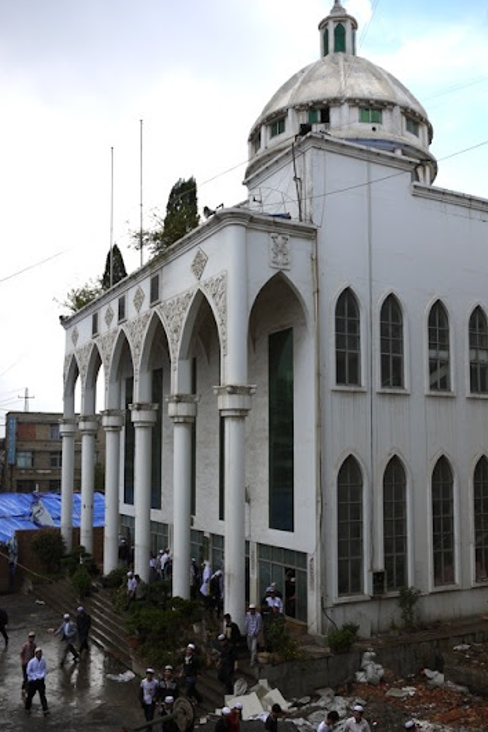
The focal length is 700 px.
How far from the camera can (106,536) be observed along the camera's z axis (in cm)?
2316

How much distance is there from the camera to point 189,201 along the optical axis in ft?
101

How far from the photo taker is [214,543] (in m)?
21.9

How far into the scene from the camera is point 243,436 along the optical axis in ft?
51.1

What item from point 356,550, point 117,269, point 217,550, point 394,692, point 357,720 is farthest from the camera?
point 117,269

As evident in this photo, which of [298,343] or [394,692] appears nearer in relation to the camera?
[394,692]

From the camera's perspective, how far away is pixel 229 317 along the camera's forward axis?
606 inches

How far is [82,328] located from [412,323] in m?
14.2

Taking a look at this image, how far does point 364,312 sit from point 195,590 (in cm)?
936

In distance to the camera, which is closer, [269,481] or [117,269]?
[269,481]

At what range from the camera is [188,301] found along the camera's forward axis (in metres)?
17.9

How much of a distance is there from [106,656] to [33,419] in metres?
30.7

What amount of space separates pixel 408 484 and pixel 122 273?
21229mm

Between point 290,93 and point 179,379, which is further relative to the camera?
point 290,93

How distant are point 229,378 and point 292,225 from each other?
3.90m

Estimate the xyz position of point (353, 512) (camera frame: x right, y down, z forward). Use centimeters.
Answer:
(260, 346, 1645)

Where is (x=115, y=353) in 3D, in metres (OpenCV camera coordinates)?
(-4.32, -0.41, 23.60)

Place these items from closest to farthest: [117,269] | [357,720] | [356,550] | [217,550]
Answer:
1. [357,720]
2. [356,550]
3. [217,550]
4. [117,269]

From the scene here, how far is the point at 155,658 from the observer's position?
1512 cm

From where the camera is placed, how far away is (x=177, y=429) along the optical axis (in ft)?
60.5

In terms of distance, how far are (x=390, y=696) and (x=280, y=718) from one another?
2505mm

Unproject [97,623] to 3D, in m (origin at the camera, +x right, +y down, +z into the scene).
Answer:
(-4.13, 7.25, 19.56)

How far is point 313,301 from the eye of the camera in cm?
1652
